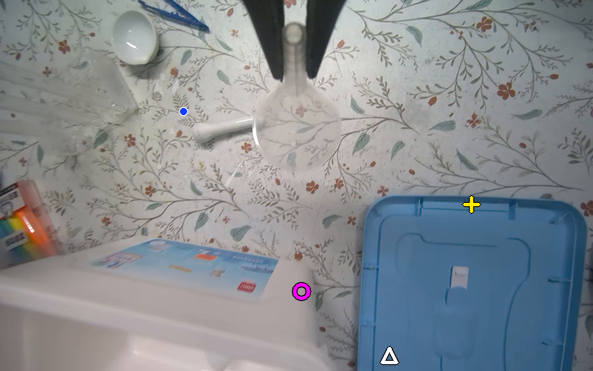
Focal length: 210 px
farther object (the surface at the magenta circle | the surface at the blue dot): the surface at the blue dot
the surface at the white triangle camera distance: 0.284 m
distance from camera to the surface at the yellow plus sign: 0.256 m
